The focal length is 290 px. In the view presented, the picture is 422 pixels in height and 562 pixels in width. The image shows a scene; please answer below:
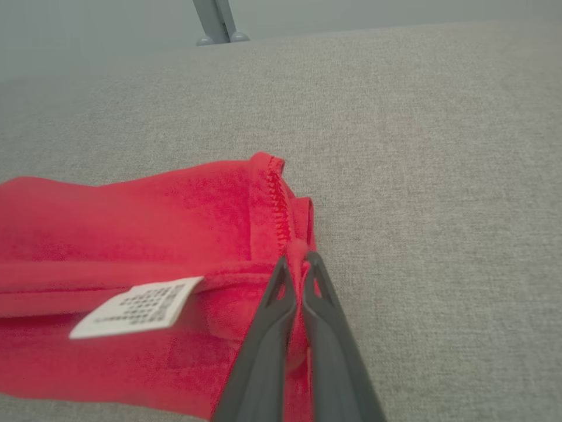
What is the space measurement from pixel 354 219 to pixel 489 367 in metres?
0.09

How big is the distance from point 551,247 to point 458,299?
0.06 metres

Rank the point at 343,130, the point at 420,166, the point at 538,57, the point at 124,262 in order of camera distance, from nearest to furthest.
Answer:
the point at 124,262 → the point at 420,166 → the point at 343,130 → the point at 538,57

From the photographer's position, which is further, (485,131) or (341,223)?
(485,131)

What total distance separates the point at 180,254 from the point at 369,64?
21.0cm

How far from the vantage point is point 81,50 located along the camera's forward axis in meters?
0.64

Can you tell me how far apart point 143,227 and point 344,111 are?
147 millimetres

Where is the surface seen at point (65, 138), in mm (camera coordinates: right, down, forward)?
(-166, -56, 231)

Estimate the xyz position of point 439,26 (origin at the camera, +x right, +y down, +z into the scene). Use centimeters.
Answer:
(15.0, -17.4, 27.4)

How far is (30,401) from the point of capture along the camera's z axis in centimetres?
12.4

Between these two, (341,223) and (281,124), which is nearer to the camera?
(341,223)

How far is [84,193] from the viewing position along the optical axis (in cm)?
16.8

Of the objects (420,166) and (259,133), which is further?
(259,133)

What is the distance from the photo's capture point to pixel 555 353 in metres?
0.10

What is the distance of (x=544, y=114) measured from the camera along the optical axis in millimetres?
179

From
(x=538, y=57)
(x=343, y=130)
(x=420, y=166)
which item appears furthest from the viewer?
(x=538, y=57)

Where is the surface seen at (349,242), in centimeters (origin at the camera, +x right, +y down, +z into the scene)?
(3.4, 1.6, 14.3)

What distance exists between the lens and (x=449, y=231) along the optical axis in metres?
0.14

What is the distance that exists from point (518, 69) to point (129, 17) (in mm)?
647

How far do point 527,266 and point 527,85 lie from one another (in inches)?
5.92

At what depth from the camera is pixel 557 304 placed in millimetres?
114

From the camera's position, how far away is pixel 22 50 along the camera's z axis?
65.3cm

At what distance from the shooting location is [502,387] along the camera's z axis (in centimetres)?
10.0
